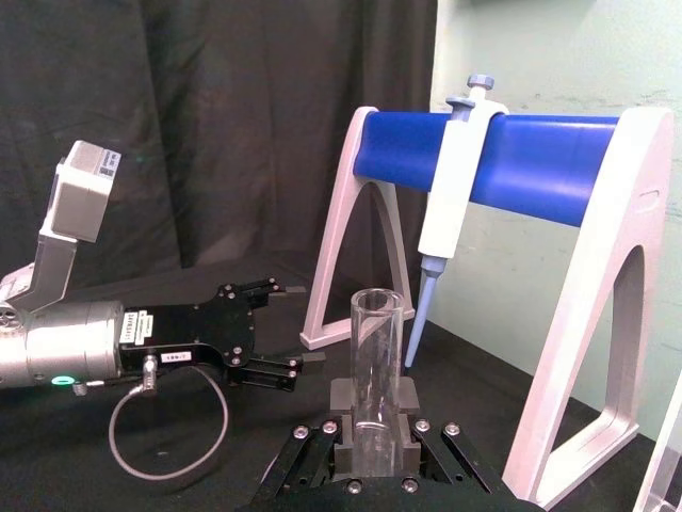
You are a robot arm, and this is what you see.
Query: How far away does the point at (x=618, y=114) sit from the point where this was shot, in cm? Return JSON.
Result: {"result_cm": 59.4}
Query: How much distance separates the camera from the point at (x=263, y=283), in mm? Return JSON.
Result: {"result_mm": 376}
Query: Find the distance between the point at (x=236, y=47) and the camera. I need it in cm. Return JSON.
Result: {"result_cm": 67.5}
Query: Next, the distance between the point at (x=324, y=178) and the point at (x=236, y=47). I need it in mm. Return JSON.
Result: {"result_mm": 274}
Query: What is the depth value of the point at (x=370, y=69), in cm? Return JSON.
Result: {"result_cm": 77.1}
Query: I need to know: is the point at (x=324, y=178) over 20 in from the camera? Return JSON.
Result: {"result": true}
